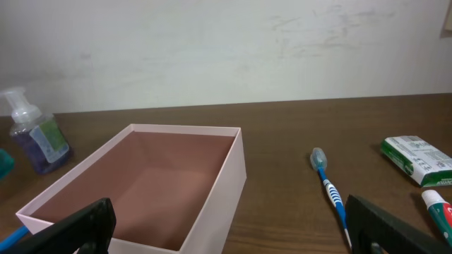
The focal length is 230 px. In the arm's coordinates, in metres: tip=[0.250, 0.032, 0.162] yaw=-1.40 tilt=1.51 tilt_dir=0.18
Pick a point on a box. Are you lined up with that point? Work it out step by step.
Box: pixel (422, 161)
Going straight down, the gripper lands: below the picture
Offset right in the picture ~ 0.250 m
Offset up in the picture ~ 0.181 m
Picture right, in the arm's axes = (cos(yaw), sin(yaw)) = (cos(-1.40), sin(-1.40)) = (0.170, -0.985)
Picture up, in the arm's axes = (-sin(yaw), cos(yaw)) = (0.985, 0.170)
Move = offset right * picture right + offset up * picture up = 0.250 * (0.170, -0.985) + 0.181 * (0.985, 0.170) = (0.221, -0.215) m
New position = tip + move = (0.250, 0.032) + (0.221, -0.215) = (0.471, -0.183) m
Distance to move = sqrt(0.221**2 + (-0.215)**2) = 0.308 m
Lined up (within 0.02 m)? 0.308 >= 0.02, so no
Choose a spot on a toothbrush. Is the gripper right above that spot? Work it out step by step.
Toothbrush: pixel (318, 155)
Going straight down, the gripper lands: below the picture
Offset right in the picture ~ 0.128 m
Offset up in the picture ~ 0.229 m
Picture right, in the arm's axes = (cos(yaw), sin(yaw)) = (cos(-1.40), sin(-1.40)) = (0.170, -0.985)
Picture up, in the arm's axes = (-sin(yaw), cos(yaw)) = (0.985, 0.170)
Move = offset right * picture right + offset up * picture up = 0.128 * (0.170, -0.985) + 0.229 * (0.985, 0.170) = (0.247, -0.087) m
New position = tip + move = (0.250, 0.032) + (0.247, -0.087) = (0.497, -0.055) m
Distance to move = sqrt(0.247**2 + (-0.087)**2) = 0.262 m
Lined up (within 0.02 m)? 0.262 >= 0.02, so no
